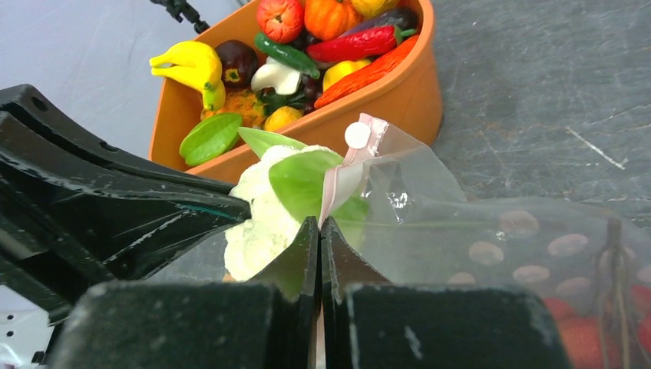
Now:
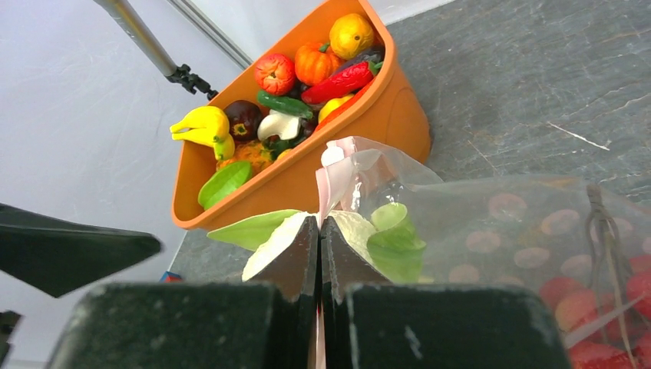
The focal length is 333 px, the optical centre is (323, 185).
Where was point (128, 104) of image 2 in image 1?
[96, 18]
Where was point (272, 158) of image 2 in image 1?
[265, 114]
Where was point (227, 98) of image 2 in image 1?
[220, 35]
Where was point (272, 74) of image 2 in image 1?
[278, 18]
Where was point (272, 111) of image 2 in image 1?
[269, 60]
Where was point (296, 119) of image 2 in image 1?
[297, 73]
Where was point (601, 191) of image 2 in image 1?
[608, 210]
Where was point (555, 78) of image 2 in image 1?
[583, 79]
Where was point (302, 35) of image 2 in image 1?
out of view
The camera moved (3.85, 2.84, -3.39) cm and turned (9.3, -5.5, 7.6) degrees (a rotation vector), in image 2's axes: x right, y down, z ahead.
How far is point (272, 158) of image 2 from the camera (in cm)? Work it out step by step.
Match in image 1: (265, 114)
Lens distortion: small
With the camera's turn undone = (265, 114) rotated by (-9.3, 5.5, -7.6) degrees = (293, 175)
Disparity in x = 293 - 272 = 21 px
Pixels from centre = 293 - 323 = -30 px
Depth = (focal length × move right - pixels from centre × move ahead) / disparity = (333 × 3.85 - (-30) × (-3.39)) / 21 = (1282.05 - 101.7) / 21 = 1180.35 / 21 = 56.2 cm
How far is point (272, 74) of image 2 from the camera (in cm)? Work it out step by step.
Match in image 1: (278, 18)
Lens distortion: small
With the camera's turn undone = (278, 18) rotated by (-9.3, 5.5, -7.6) degrees = (295, 87)
Disparity in x = 295 - 272 = 23 px
Pixels from centre = 295 - 323 = -28 px
Depth = (focal length × move right - pixels from centre × move ahead) / disparity = (333 × 3.85 - (-28) × (-3.39)) / 23 = (1282.05 - 94.92) / 23 = 1187.13 / 23 = 51.6 cm
